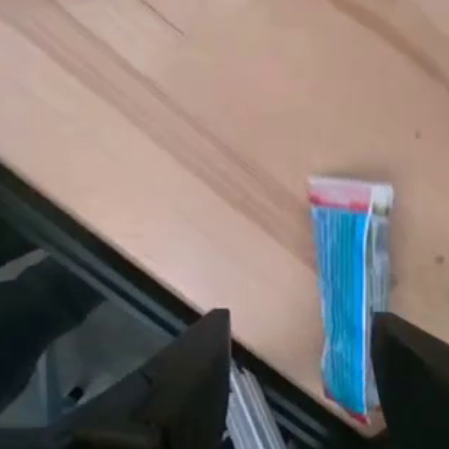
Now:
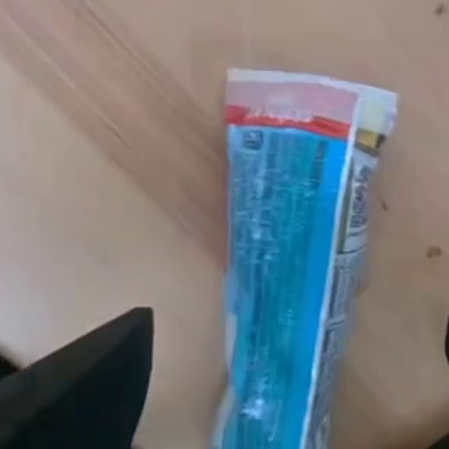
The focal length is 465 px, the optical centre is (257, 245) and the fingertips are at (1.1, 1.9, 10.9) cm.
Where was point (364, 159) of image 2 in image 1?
[379, 219]
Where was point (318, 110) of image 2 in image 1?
[352, 197]
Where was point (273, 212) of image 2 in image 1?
[335, 249]
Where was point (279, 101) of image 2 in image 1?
[333, 193]
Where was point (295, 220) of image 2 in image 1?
[345, 252]
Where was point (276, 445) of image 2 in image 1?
[351, 368]
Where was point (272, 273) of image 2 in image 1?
[338, 278]
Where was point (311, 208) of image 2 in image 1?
[352, 246]
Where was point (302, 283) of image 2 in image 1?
[352, 283]
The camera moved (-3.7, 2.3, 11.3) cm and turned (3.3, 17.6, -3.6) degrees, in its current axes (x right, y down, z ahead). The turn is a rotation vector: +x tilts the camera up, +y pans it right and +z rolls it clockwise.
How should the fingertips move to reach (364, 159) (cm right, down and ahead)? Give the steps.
In image 1: (379, 219)
Lens distortion: small
With the camera's turn undone = (379, 219) rotated by (-3.3, -17.6, 3.6) degrees = (234, 249)
Shift in x = 234 - 364 = -130 px
Pixels from centre = 234 - 257 = -23 px
Depth = (focal length * move right - pixels from centre * move ahead) / shift = (465 * (-3.7) - (-23) * 11.3) / (-130) = (-1720.5 - (-259.9)) / (-130) = -1460.6 / (-130) = 11.2 cm
Right of the camera = (x - centre x) * depth / focal length = (364 - 257) * 11.2 / 465 = 2.6 cm
Down from the camera = (y - centre y) * depth / focal length = (159 - 245) * 11.2 / 465 = -2.1 cm
From the fingertips = (right, down, depth) - fingertips = (2.6, -2.1, 11.2) - (1.1, 1.9, 10.9) = (1.5, -4.0, 0.3) cm
Between the fingers? no
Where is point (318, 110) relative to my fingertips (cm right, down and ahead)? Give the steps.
In image 1: (352, 197)
Lens distortion: small
With the camera's turn undone = (352, 197) rotated by (-3.3, -17.6, 3.6) degrees = (210, 226)
Shift in y = 226 - 110 = 116 px
Pixels from centre = 226 - 245 = -19 px
Depth = (focal length * move down - pixels from centre * move ahead) / shift = (465 * 2.3 - (-19) * 11.3) / 116 = (1069.5 - (-214.7)) / 116 = 1284.2 / 116 = 11.1 cm
Right of the camera = (x - centre x) * depth / focal length = (318 - 257) * 11.1 / 465 = 1.5 cm
Down from the camera = (y - centre y) * depth / focal length = (110 - 245) * 11.1 / 465 = -3.2 cm
From the fingertips = (right, down, depth) - fingertips = (1.5, -3.2, 11.1) - (1.1, 1.9, 10.9) = (0.4, -5.1, 0.2) cm
Between the fingers? no
